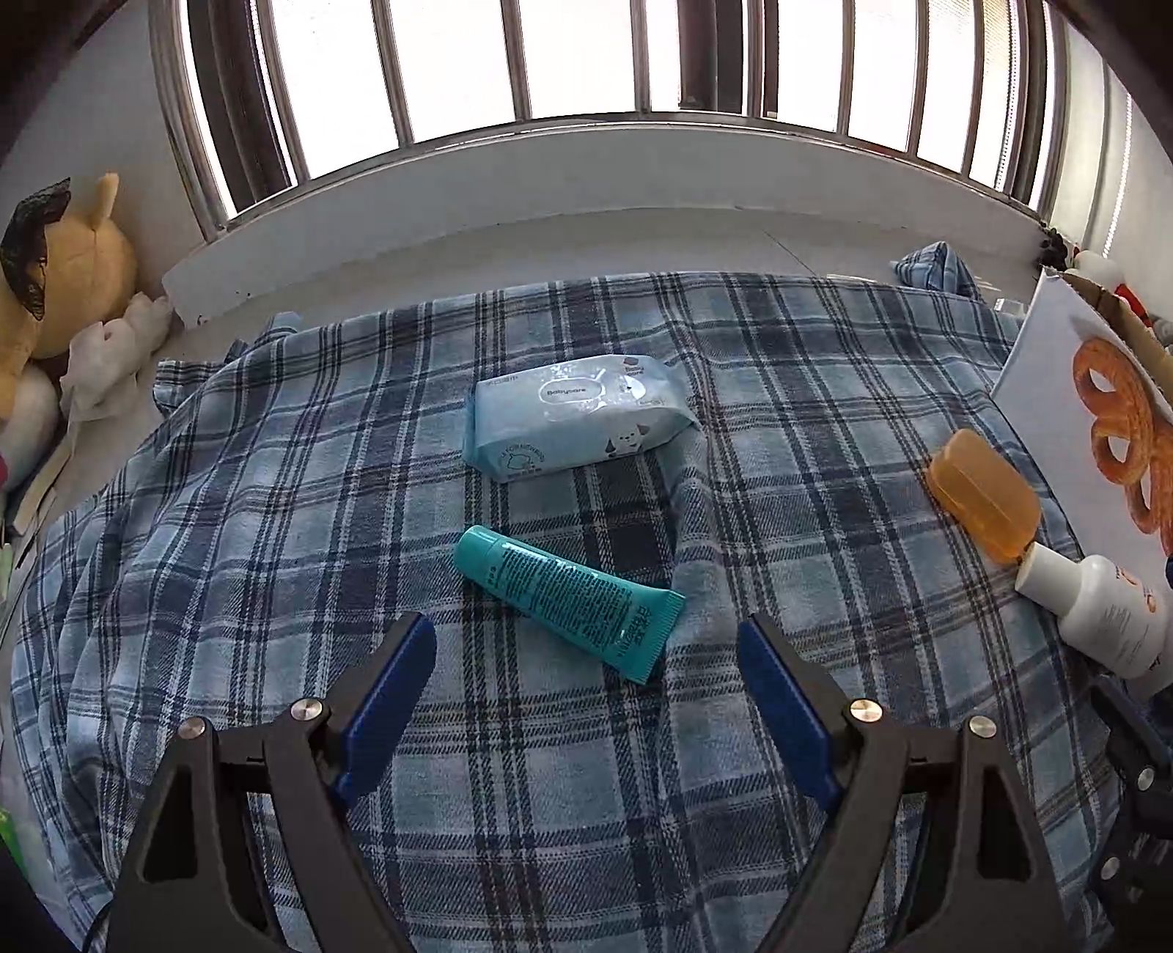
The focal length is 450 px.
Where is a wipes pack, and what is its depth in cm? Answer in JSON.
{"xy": [580, 411], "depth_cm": 16.0}
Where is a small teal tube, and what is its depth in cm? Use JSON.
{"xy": [621, 620], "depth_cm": 12.5}
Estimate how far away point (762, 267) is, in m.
0.283
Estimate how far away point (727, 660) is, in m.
0.122
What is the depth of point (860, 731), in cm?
6.2
